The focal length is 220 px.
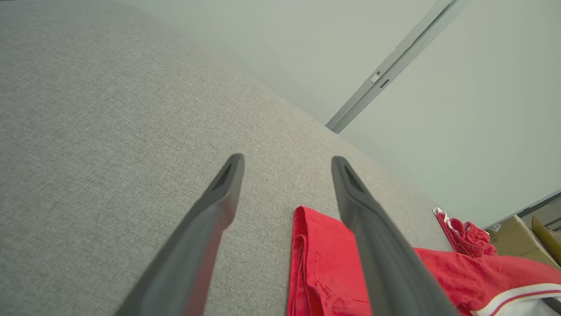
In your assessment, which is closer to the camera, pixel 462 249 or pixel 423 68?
pixel 462 249

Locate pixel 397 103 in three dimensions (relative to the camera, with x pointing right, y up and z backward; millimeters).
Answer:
(428, 201, -811)

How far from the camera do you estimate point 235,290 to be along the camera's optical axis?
16.4 cm

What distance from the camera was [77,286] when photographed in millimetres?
120

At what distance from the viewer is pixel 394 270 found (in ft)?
0.199

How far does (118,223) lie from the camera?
0.150 m

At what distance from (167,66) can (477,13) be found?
90.0 cm

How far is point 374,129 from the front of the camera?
877 mm

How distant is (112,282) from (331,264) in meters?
0.186

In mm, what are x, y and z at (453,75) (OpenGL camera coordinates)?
(595, 283, -747)

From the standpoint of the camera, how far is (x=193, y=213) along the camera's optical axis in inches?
2.99

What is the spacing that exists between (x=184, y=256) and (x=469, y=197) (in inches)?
52.59

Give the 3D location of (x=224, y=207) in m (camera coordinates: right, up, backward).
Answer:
(-0.021, -0.019, -0.083)

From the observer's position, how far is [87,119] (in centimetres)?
18.4

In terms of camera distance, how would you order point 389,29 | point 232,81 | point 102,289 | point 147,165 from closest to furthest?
point 102,289 < point 147,165 < point 232,81 < point 389,29

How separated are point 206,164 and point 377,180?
0.345 meters

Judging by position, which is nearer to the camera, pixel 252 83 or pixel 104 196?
pixel 104 196

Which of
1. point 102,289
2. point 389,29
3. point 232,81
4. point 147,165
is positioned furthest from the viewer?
point 389,29

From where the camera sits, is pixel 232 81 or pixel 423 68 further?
pixel 423 68

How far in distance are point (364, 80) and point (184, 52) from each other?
0.616 metres

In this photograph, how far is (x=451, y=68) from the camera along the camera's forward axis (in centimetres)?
73.4

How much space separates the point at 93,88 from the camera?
207 millimetres

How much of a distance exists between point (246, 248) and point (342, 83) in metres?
0.717
